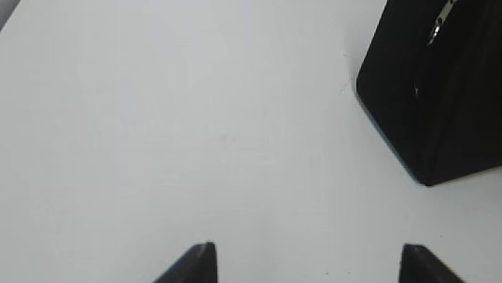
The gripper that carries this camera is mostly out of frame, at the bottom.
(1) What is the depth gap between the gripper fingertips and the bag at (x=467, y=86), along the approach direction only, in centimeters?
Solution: Estimated 25.5 cm.
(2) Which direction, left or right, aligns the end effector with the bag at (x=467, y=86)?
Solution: Right, no doubt.
